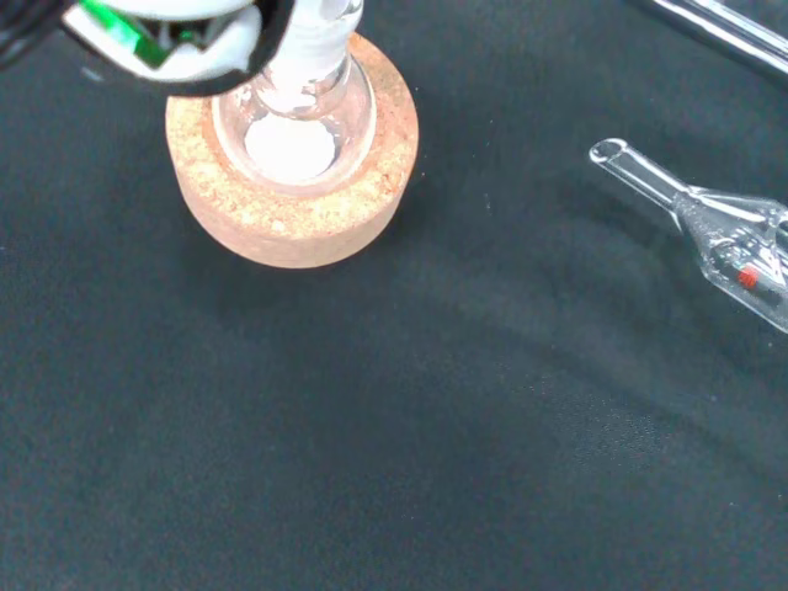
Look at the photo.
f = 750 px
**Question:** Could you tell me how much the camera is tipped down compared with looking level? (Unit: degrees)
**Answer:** about 70°

